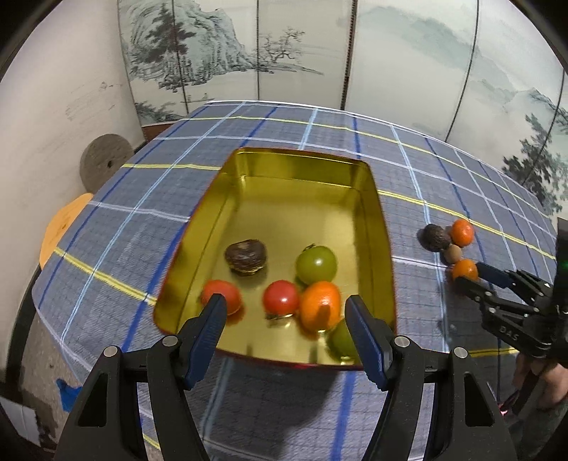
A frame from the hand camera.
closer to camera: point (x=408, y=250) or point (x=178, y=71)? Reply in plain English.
Point (x=408, y=250) is the nearer one.
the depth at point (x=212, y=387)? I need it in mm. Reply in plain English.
About 141 mm.
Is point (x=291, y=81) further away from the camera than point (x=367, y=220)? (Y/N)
Y
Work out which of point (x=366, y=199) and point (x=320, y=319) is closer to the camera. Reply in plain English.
Closer: point (x=320, y=319)
